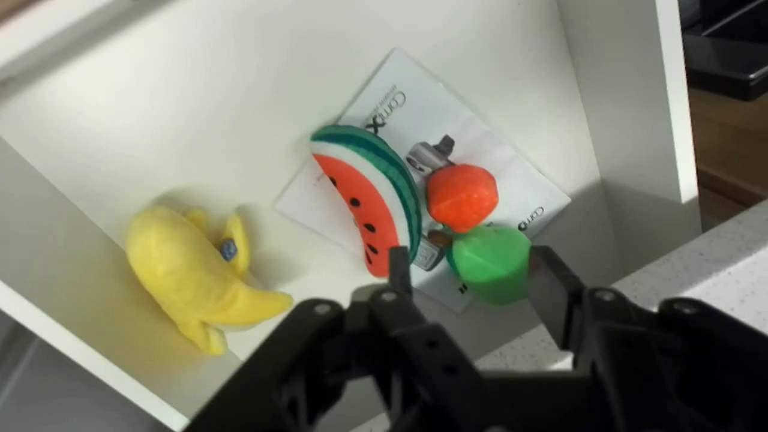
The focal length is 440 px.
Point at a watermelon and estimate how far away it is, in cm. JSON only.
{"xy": [363, 167], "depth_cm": 29.0}
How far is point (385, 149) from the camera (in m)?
0.299
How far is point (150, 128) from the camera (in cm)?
28.9
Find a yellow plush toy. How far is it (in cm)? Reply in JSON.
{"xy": [190, 272], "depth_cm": 28.3}
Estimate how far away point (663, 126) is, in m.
0.278
